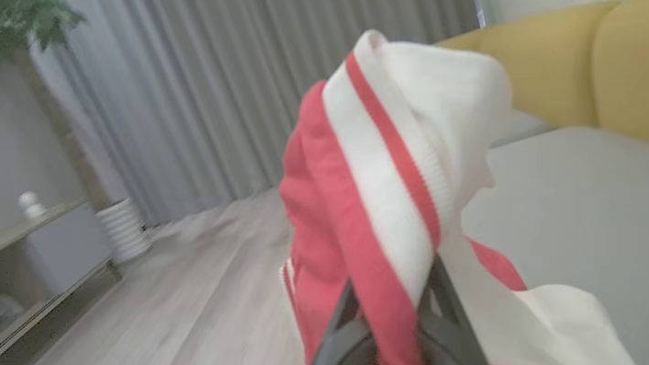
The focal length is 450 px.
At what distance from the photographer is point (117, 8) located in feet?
11.247

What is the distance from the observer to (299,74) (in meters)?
3.439

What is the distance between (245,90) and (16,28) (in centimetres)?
134.3

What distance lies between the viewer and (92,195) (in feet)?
9.841

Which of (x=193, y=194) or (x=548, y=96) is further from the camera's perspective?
(x=193, y=194)

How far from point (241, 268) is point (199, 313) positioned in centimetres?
36.6

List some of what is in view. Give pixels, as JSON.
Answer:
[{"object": "garment", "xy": [397, 150]}]

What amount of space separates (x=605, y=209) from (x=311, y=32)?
290.7 centimetres

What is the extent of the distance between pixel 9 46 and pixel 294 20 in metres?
1.680

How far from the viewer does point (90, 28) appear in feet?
11.357

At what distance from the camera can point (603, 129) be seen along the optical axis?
129.4 cm

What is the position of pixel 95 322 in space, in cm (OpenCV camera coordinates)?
(-105.9, 65.7, 220.8)

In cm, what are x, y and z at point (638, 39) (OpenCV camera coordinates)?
(78.0, -36.2, 103.6)

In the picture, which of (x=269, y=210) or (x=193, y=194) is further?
(x=193, y=194)

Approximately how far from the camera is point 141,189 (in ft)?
12.162

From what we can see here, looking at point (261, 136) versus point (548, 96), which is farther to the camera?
point (261, 136)

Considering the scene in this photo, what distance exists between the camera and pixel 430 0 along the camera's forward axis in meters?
3.256

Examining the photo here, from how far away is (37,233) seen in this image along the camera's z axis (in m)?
2.253
